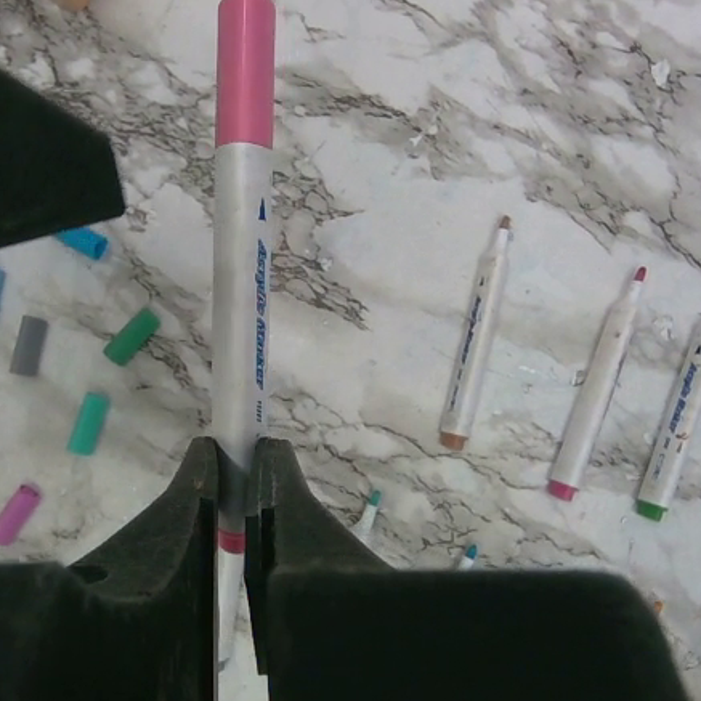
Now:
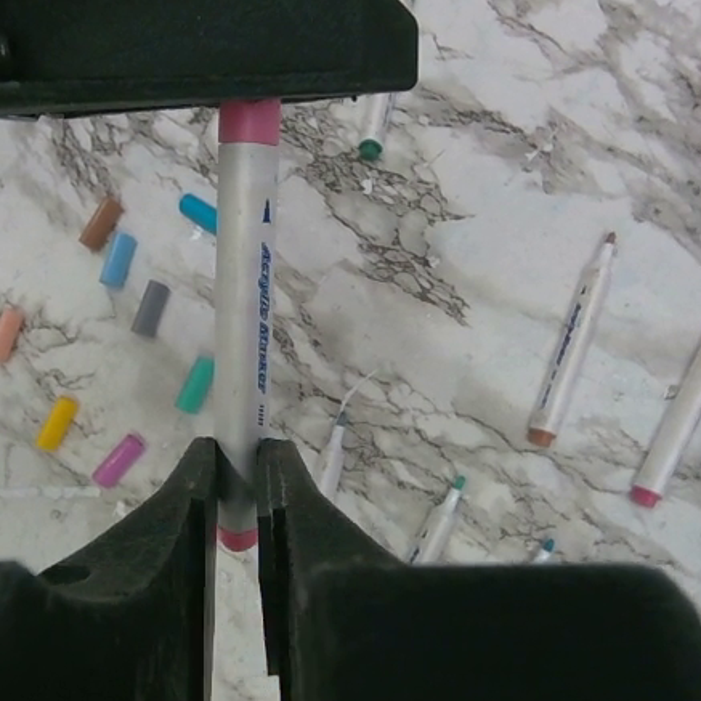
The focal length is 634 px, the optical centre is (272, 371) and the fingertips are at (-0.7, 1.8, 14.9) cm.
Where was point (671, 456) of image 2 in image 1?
[584, 446]
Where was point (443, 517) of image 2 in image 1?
[361, 536]
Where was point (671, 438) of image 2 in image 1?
[583, 427]
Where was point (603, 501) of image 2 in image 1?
[522, 498]
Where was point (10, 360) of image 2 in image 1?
out of view
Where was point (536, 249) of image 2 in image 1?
[430, 241]
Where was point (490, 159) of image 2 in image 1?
[373, 147]
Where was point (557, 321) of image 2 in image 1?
[459, 316]
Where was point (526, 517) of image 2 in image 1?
[447, 524]
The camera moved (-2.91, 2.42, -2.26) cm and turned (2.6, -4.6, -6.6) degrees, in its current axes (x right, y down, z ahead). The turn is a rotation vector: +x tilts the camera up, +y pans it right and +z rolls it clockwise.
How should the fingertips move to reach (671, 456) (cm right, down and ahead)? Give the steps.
Same point in image 1: (584, 446)
Lens distortion: small
Corrected for the turn = (584, 446) rotated by (-2.6, 4.6, 6.6) degrees = (640, 520)
Shift in y = 520 - 456 = 64 px
Pixels from centre = 520 - 371 = 149 px
Depth = (focal length × move down - pixels from centre × move ahead) / shift = (634 × 2.42 - 149 × (-2.26)) / 64 = (1534.28 - (-336.74)) / 64 = 1871.02 / 64 = 29.2 cm
Right of the camera ≈ 18.6 cm
Down from the camera ≈ 3.9 cm
From the fingertips = (right, down, depth) - fingertips = (18.6, 3.9, 29.2) - (-0.7, 1.8, 14.9) = (19.3, 2.1, 14.3) cm
Between the fingers? no
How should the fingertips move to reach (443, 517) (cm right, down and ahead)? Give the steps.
Same point in image 1: (361, 536)
Lens distortion: small
Corrected for the turn = (361, 536) rotated by (-2.6, 4.6, 6.6) degrees = (393, 582)
Shift in y = 582 - 517 = 65 px
Pixels from centre = 582 - 371 = 211 px
Depth = (focal length × move down - pixels from centre × move ahead) / shift = (634 × 2.42 - 211 × (-2.26)) / 65 = (1534.28 - (-476.86)) / 65 = 2011.14 / 65 = 30.9 cm
Right of the camera = (x - centre x) × depth / focal length = (443 - 272) × 30.9 / 634 = 8.3 cm
Down from the camera = (y - centre y) × depth / focal length = (517 - 371) × 30.9 / 634 = 7.1 cm
From the fingertips = (right, down, depth) - fingertips = (8.3, 7.1, 30.9) - (-0.7, 1.8, 14.9) = (9.0, 5.3, 16.0) cm
Between the fingers? no
